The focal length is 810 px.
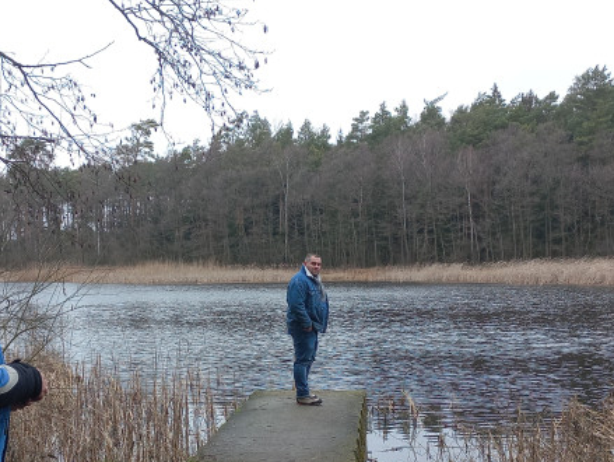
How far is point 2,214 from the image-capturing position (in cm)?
568

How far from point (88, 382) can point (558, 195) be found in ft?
179

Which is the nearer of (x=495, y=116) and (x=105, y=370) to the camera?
(x=105, y=370)

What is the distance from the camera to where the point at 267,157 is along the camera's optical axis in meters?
63.8

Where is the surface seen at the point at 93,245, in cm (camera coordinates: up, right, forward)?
(-12, -168, 627)

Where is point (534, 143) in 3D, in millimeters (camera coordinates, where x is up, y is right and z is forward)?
(5976, 15949, 60800)

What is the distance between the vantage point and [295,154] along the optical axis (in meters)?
66.6

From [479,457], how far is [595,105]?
6214 cm

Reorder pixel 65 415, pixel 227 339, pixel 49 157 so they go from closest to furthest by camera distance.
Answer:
pixel 49 157
pixel 65 415
pixel 227 339

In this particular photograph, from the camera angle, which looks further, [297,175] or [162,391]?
[297,175]

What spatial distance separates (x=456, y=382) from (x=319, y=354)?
4.05 metres

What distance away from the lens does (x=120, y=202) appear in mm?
5877

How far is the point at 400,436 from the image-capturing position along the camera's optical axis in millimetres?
10945

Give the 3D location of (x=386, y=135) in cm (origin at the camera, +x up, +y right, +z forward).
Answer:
(820, 677, 7391)

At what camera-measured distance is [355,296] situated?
3763cm

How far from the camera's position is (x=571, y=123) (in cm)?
6572

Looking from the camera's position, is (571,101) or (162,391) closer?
(162,391)

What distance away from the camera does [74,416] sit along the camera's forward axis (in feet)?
27.5

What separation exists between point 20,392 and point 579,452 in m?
6.68

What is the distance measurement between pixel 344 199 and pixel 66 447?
55.5 meters

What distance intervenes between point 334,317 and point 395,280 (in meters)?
24.7

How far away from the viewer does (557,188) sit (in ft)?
198

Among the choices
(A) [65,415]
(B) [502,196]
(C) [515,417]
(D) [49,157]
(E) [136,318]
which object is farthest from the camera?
(B) [502,196]
